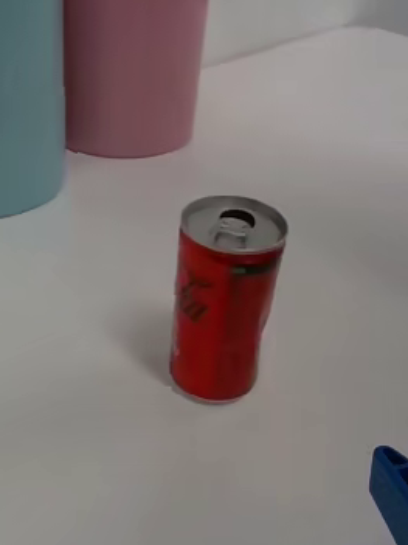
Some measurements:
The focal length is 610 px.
Input: Who is nearer to the camera, the point at <354, 205> or the point at <256, 58>?
Output: point at <354, 205>
Input: Where in the image do you see the can, and how far from the camera (in cm)?
Output: <228, 300>, 29.4 centimetres
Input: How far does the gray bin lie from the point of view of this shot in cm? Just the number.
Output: Gray bin not visible
